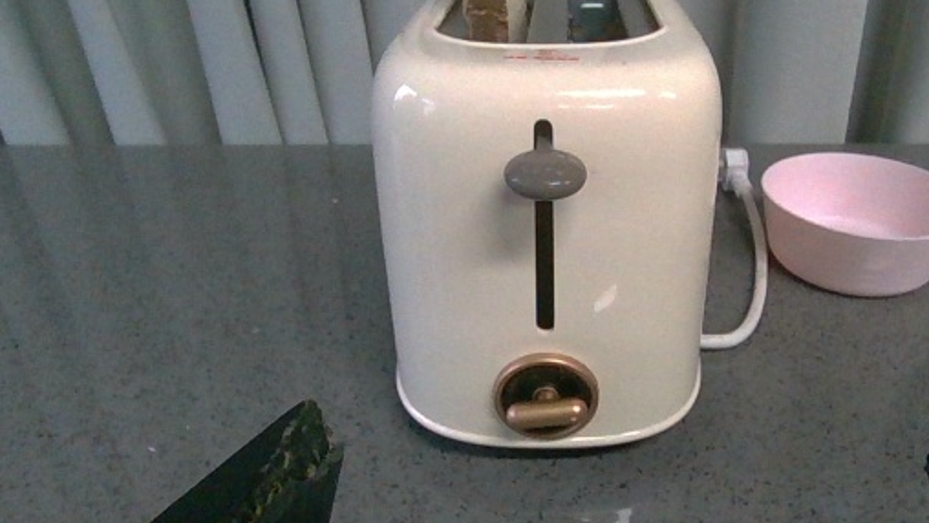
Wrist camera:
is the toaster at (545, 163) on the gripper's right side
no
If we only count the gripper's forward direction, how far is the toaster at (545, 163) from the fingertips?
119 mm
